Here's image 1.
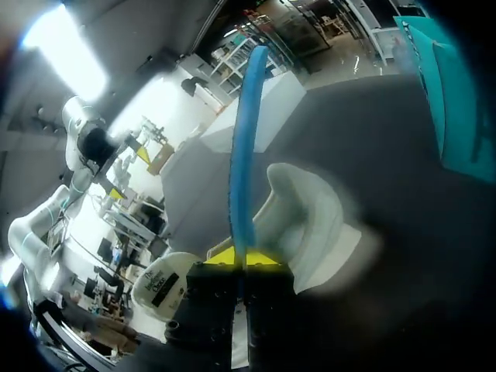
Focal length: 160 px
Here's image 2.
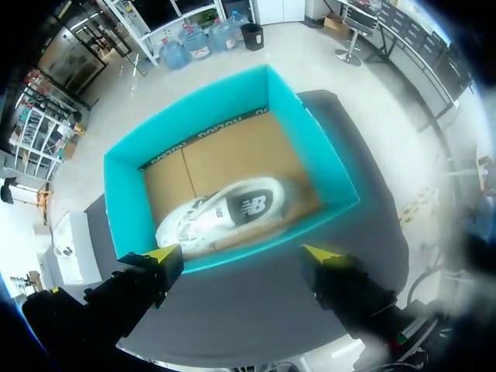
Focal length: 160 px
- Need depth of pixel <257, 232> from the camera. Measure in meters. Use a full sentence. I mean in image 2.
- Measured from the camera, pixel <257, 232> is 0.3 m away.
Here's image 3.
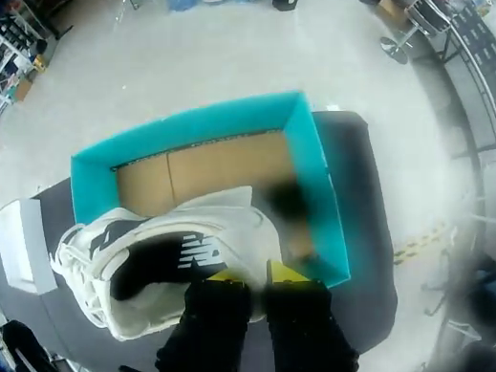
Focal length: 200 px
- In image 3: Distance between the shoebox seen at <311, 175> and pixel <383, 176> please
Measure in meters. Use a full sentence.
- The real-world distance between the shoebox seen at <311, 175> and pixel <383, 176> is approximately 1.2 m.
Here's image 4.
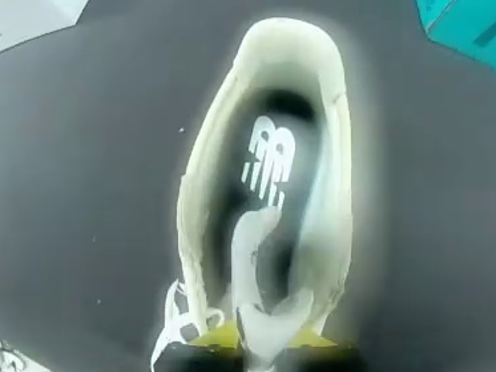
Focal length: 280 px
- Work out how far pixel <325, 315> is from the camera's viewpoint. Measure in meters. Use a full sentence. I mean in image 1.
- Relative to the camera, pixel <325, 315> sits at a depth of 0.1 m.
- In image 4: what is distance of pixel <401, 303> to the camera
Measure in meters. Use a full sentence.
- Relative to the camera, pixel <401, 303> sits at a depth of 0.2 m.
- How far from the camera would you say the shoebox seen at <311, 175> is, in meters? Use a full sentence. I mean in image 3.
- Looking through the camera, the shoebox seen at <311, 175> is about 0.3 m away.
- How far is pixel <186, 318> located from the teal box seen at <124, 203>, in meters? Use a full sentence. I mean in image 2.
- The real-world distance between pixel <186, 318> and the teal box seen at <124, 203> is approximately 0.3 m.
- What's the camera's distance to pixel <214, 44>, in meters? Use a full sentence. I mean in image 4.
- Pixel <214, 44> appears at a camera distance of 0.2 m.
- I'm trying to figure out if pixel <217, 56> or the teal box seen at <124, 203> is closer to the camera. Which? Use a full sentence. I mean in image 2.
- Between pixel <217, 56> and the teal box seen at <124, 203>, the lens is nearest to the teal box seen at <124, 203>.
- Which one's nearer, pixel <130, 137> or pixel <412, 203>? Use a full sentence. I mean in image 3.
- For pixel <130, 137> versus pixel <412, 203>, closer to the camera is pixel <130, 137>.
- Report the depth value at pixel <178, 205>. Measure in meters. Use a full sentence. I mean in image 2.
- The camera is separated from pixel <178, 205> by 0.4 m.
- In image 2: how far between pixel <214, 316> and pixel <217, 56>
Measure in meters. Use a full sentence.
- The 3D distance between pixel <214, 316> and pixel <217, 56> comes to 2.3 m.
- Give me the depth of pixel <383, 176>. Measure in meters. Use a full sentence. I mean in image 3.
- Along the camera's viewing axis, pixel <383, 176> is 1.2 m out.
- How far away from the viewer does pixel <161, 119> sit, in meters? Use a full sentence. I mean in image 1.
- From the lens, pixel <161, 119> is about 3.8 m away.
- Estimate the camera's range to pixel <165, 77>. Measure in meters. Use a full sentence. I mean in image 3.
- The range from the camera to pixel <165, 77> is 1.2 m.
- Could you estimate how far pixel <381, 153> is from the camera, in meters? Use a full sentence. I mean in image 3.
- The picture puts pixel <381, 153> at a depth of 1.2 m.
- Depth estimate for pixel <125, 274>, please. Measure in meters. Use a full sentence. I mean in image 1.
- The depth of pixel <125, 274> is 2.0 m.
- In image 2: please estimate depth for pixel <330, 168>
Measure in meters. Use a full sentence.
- Pixel <330, 168> has a depth from the camera of 0.2 m.
